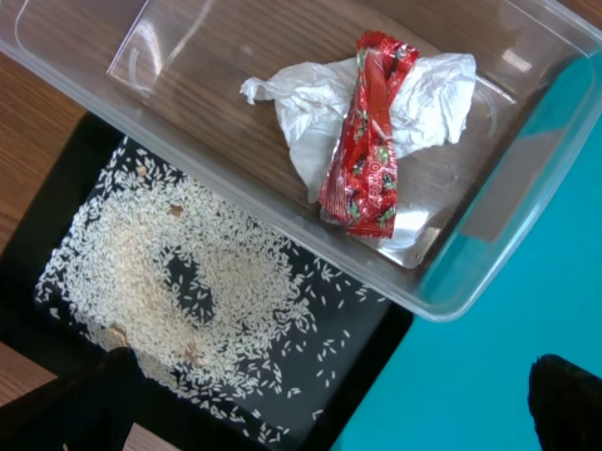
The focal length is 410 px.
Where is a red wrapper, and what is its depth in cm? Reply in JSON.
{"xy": [359, 187], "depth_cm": 26.8}
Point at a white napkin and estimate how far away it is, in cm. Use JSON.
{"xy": [309, 89], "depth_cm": 26.0}
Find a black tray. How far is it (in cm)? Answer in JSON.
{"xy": [48, 342], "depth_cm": 31.1}
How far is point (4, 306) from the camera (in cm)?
30.2
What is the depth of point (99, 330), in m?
0.322
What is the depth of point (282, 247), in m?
0.319
